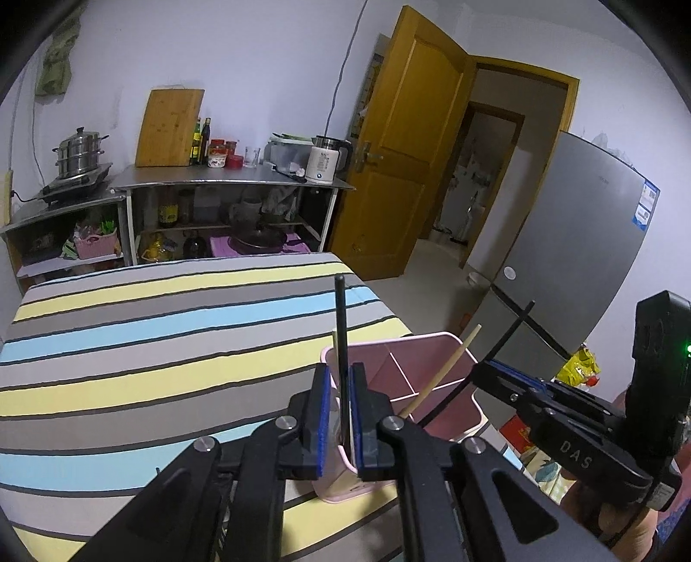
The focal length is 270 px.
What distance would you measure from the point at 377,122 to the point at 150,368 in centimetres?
149.8

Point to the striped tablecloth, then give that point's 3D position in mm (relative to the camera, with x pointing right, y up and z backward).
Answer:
(150, 345), at (-265, -60, -292)

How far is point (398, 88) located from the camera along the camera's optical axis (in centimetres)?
110.4

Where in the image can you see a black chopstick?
(341, 328)

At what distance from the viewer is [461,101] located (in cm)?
134.4

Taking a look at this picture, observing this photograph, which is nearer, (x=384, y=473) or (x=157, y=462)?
(x=384, y=473)

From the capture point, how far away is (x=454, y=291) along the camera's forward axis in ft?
7.687

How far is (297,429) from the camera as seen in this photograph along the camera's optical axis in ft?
0.263

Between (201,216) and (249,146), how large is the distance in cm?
48.6

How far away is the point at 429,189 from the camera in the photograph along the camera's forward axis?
177.1cm

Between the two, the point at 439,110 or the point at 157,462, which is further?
the point at 439,110

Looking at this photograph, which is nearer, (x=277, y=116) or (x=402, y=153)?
(x=277, y=116)

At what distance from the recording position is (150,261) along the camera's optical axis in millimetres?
1097

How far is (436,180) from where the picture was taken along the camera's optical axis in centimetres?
174.6

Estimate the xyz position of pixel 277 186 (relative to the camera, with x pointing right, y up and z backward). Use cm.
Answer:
(-35.4, 62.7, -131.9)

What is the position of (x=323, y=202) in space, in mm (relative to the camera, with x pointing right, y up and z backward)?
(-114, 587, -1486)

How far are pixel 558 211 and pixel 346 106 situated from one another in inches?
54.76

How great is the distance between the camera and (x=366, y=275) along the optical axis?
1.976 metres

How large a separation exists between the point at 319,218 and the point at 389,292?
804 millimetres
